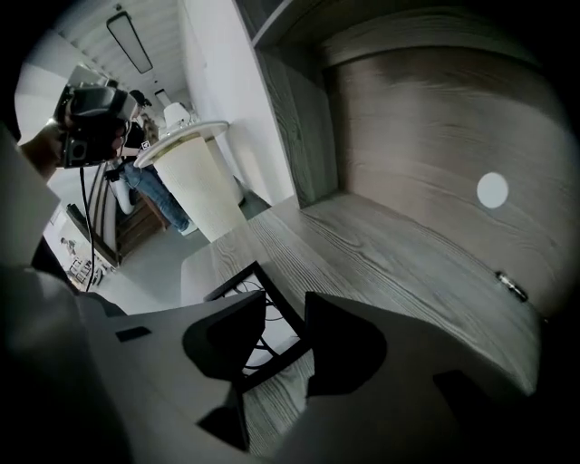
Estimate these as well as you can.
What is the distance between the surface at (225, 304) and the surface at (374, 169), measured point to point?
30.7 cm

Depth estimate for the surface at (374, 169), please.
23.1 cm

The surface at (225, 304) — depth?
6.6 cm

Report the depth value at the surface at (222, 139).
128.9 cm

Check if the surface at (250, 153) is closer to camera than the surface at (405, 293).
No

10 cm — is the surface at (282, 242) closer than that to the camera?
No

